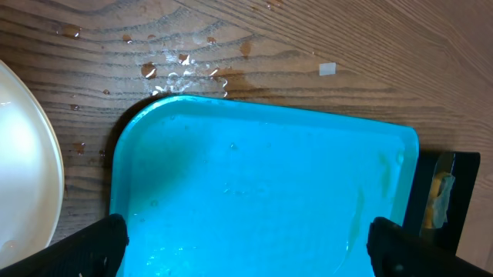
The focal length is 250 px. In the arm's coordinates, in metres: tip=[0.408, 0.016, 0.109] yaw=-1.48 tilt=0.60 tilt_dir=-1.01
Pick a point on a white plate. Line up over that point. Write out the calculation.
White plate: pixel (31, 165)
Where the gripper would land: (168, 157)
Offset right in the picture ≈ -0.080 m
Offset up in the picture ≈ 0.007 m, ignoring height (the point only appears below the landing spot because of the viewpoint)
Picture right, in the arm's axes = (cos(yaw), sin(yaw)) = (cos(-1.48), sin(-1.48)) = (0.091, -0.996)
Picture up, in the arm's axes = (-sin(yaw), cos(yaw)) = (0.996, 0.091)
Move = offset right · picture right + offset up · picture up = -0.080 · (0.091, -0.996) + 0.007 · (0.996, 0.091) = (0.000, 0.080) m
Target = tip + move = (0.408, 0.016) + (0.000, 0.080) = (0.408, 0.096) m
Distance to move = √(0.000² + 0.080²) = 0.080 m
Lined up to begin with (within 0.02 m)? 0.080 ≥ 0.02, so no
